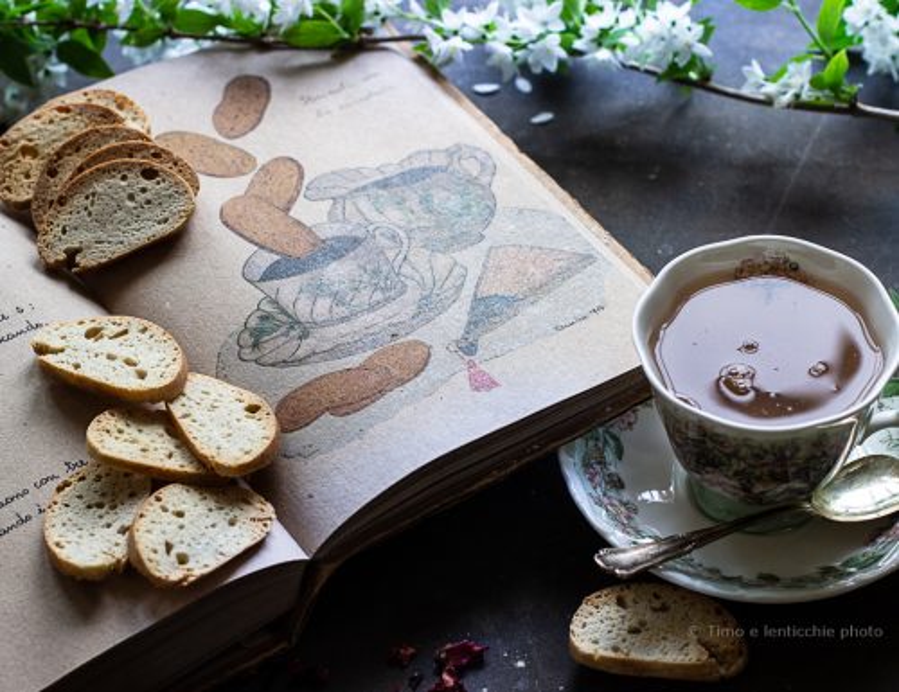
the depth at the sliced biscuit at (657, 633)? ~26.0 inches
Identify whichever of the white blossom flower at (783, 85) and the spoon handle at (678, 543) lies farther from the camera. the white blossom flower
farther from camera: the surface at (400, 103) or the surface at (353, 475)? the surface at (400, 103)
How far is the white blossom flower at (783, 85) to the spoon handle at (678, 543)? ~9.3 inches
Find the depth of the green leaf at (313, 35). ~33.1 inches
